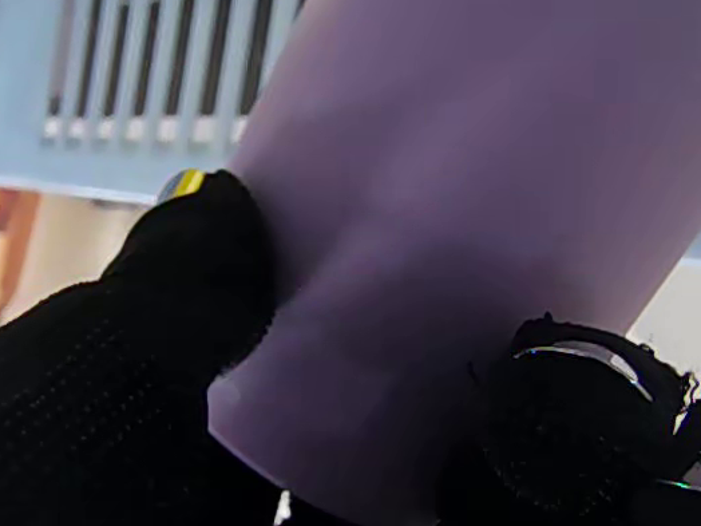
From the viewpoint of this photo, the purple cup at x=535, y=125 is 0.106 m away.
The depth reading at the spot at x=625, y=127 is 0.108 m.
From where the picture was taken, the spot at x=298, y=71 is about 0.116 m away.
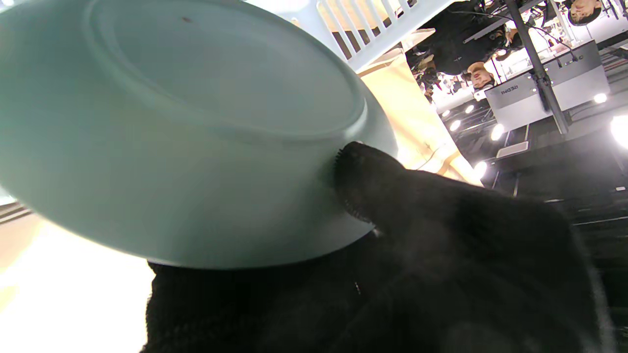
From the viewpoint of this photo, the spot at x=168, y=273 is 0.077 m away.
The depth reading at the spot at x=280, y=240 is 0.092 m.
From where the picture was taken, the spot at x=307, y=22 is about 0.409 m away.
